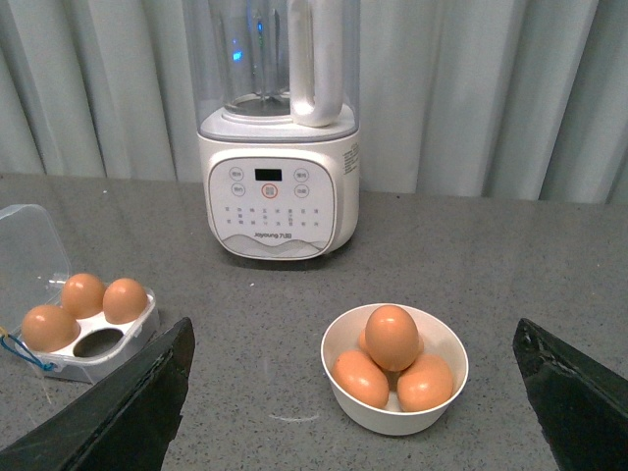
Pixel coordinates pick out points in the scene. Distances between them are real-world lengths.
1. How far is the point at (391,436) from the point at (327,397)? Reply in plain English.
The distance is about 2.4 in.
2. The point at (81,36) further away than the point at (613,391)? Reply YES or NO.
YES
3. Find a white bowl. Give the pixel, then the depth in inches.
(392,417), 11.0 in
